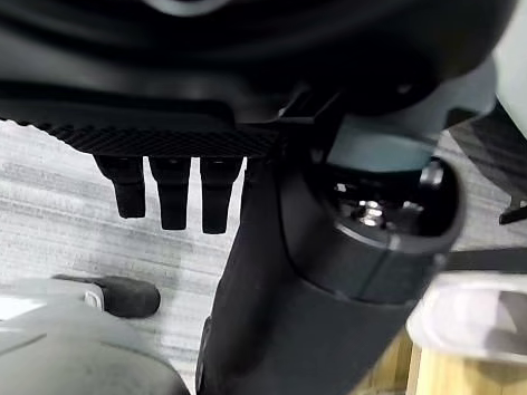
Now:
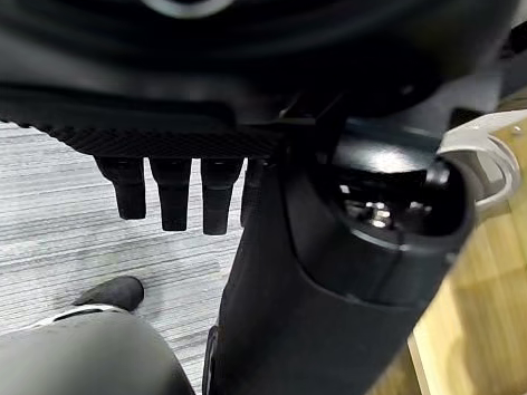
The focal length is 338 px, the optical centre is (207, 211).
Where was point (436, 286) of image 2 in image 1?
on the gripper
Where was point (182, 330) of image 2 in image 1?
[174, 342]
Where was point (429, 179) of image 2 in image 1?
on the gripper
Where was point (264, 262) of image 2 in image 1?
on the gripper
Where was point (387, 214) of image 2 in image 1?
on the gripper
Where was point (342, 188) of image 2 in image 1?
on the gripper
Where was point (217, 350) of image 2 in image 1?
on the gripper
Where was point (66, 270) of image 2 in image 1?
[96, 238]
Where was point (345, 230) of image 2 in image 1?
on the gripper
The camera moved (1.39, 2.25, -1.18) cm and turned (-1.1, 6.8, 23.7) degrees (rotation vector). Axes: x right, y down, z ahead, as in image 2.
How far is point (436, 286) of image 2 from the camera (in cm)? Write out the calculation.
Match in image 1: it moves with the camera, so can't triangulate
Depth ≈ 5.1 cm
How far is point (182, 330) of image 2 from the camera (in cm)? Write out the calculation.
Match in image 1: (174, 342)
Lens distortion: small
Without the rotation = (174, 342) rotated by (1.1, -6.8, -23.7) degrees = (189, 346)
Shift in y = 346 - 330 = 16 px
Pixels from centre = 346 - 211 = 135 px
Depth = (focal length · move down - pixels from centre · move ahead) / shift = (338 · 2.25 - 135 · (-1.18)) / 16 = (760.5 - (-159.3)) / 16 = 919.8 / 16 = 57.5 cm
